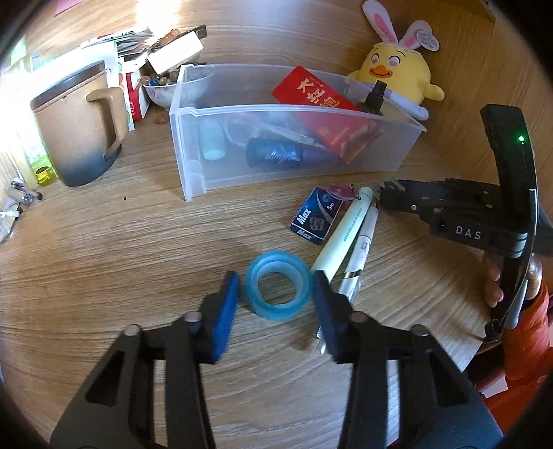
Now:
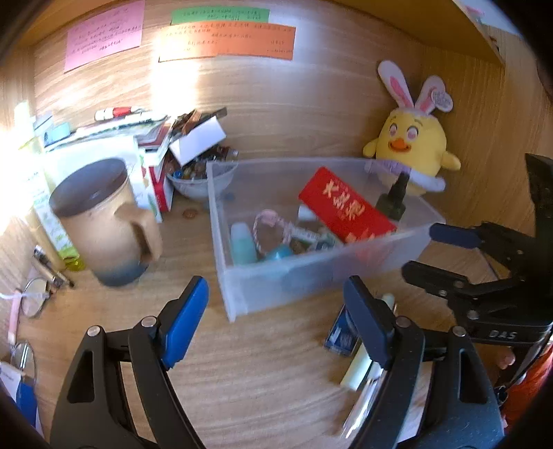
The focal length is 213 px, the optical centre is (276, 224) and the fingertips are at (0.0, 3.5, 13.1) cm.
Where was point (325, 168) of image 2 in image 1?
[300, 67]
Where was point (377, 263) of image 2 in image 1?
[351, 156]
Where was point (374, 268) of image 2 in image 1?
[349, 161]
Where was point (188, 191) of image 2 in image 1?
[162, 97]
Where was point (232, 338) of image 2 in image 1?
[186, 217]
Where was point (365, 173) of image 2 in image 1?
[343, 83]
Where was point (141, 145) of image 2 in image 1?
[121, 53]
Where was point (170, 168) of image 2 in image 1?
[146, 79]
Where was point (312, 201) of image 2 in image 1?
[285, 97]
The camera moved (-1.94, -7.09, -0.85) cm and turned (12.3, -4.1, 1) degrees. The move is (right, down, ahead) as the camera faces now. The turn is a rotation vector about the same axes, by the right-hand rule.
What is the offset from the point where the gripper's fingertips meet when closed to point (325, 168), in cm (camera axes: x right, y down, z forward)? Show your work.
Match in image 1: (300, 67)
Lens distortion: too large to triangulate
Estimated depth ≈ 25.4 cm
Right of the camera ≈ 6.0 cm
Down from the camera ≈ -6.9 cm
From the fingertips = (right, down, depth) − fingertips = (6.0, -6.9, 25.4) − (0.0, 3.5, 13.1) = (6.0, -10.4, 12.3) cm
Between the fingers? no
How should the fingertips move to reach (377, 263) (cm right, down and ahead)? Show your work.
Match in image 1: (351, 156)
Lens distortion: too large to triangulate
Estimated depth ≈ 19.9 cm
Right of the camera ≈ 10.3 cm
Down from the camera ≈ 4.0 cm
From the fingertips = (right, down, depth) − fingertips = (10.3, 4.0, 19.9) − (0.0, 3.5, 13.1) = (10.3, 0.5, 6.8) cm
Between the fingers? no
